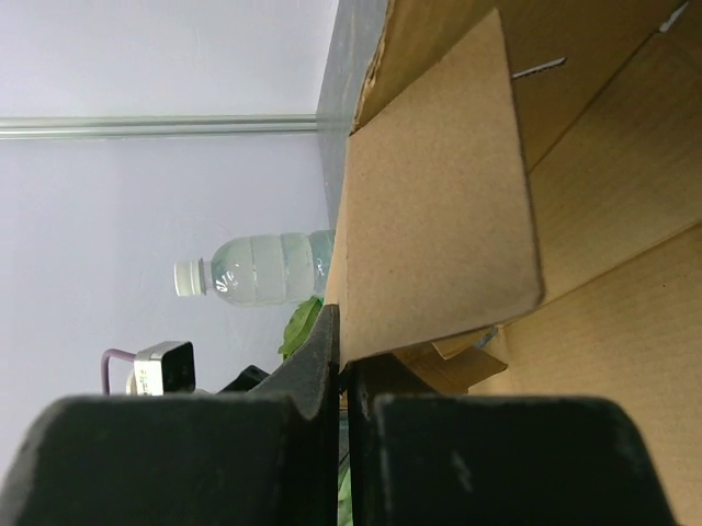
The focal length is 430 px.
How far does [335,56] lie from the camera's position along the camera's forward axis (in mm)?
639

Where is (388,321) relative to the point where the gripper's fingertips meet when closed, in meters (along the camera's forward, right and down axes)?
(-0.067, 0.010, -0.007)

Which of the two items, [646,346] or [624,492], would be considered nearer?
[624,492]

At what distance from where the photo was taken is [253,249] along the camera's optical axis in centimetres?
36.0

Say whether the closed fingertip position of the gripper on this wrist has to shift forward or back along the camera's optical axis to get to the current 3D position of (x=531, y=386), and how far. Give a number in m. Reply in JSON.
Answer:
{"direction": "forward", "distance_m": 0.070}

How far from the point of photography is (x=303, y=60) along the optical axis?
28.64 inches

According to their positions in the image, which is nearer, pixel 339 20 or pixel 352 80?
pixel 352 80

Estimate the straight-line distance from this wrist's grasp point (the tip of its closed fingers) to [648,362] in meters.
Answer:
0.11

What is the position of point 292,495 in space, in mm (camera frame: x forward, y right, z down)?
(40, -5, 22)

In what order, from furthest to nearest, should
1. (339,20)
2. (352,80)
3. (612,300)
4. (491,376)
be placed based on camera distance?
(339,20) → (352,80) → (491,376) → (612,300)

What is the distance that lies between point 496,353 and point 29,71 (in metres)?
0.82

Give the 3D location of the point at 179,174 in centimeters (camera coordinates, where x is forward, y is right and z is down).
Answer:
(83.8, -33.3, -17.5)

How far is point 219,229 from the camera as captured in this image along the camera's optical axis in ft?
2.71

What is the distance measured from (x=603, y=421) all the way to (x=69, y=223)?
924 millimetres

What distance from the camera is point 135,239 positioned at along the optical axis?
0.80 metres

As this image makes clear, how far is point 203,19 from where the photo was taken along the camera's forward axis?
2.028 ft

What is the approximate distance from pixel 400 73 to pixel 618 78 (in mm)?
107

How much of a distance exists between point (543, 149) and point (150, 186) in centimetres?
80.0

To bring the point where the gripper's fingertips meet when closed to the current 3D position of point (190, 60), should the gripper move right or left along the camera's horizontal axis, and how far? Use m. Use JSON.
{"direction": "left", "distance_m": 0.259}

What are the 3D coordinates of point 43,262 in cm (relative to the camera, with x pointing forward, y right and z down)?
(75.9, -54.7, -0.2)

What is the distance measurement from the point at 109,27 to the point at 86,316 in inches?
18.54

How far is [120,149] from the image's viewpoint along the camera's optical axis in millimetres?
828

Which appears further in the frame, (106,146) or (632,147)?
(106,146)

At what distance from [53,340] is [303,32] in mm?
665

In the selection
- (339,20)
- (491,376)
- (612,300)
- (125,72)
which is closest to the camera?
(612,300)

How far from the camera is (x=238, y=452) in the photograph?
0.103 ft

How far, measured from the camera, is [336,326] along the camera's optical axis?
0.12 meters
